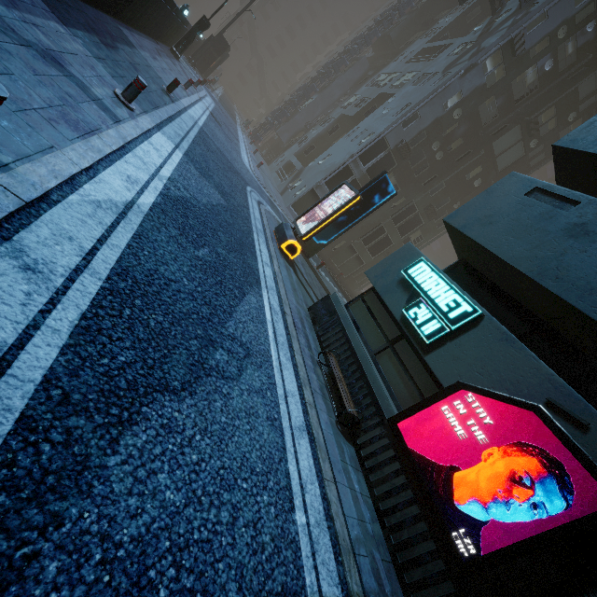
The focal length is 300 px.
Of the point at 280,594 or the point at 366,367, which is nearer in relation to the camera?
the point at 280,594

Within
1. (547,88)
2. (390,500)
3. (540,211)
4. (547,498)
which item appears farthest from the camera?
(547,88)

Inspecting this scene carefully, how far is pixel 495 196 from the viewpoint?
7477 millimetres

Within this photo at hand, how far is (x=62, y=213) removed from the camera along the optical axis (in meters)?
3.01

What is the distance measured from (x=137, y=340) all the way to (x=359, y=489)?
4.20m

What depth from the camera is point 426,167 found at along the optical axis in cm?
2470

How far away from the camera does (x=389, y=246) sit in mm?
26703

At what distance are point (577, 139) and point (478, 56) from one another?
17.9 meters

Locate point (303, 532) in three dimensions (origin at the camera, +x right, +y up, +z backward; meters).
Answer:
(0.05, -2.50, -3.20)

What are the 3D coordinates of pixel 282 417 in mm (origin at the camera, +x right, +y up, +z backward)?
(-231, -1681, -4219)

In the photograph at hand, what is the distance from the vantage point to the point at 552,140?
2516 centimetres

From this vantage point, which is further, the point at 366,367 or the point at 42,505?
the point at 366,367

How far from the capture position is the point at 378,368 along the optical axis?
6770 millimetres

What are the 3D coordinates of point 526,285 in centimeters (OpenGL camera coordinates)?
(465, 26, -609)

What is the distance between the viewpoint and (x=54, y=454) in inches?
69.8

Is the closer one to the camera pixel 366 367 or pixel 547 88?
pixel 366 367

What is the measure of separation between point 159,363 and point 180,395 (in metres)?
0.38

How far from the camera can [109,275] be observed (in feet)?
9.88

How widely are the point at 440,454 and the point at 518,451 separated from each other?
41.7 inches

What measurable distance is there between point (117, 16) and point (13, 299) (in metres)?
14.0

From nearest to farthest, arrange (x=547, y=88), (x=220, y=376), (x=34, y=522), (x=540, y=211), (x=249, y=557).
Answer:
(x=34, y=522)
(x=249, y=557)
(x=220, y=376)
(x=540, y=211)
(x=547, y=88)

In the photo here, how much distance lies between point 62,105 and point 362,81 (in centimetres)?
3648

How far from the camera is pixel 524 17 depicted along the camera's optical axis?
18562 millimetres
